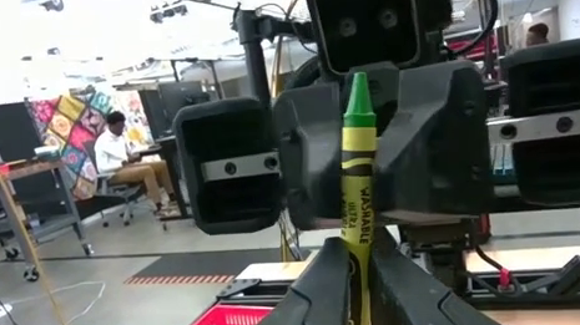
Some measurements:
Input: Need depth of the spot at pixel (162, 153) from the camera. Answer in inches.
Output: ~166.9in.
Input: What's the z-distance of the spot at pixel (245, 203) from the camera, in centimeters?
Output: ~19.9cm.
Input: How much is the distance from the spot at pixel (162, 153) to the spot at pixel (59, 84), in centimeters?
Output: ~189.0cm.
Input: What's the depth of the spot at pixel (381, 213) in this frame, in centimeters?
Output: ~10.0cm.
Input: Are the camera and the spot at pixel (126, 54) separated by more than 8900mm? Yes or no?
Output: No.
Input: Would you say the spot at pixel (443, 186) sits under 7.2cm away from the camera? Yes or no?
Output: No.
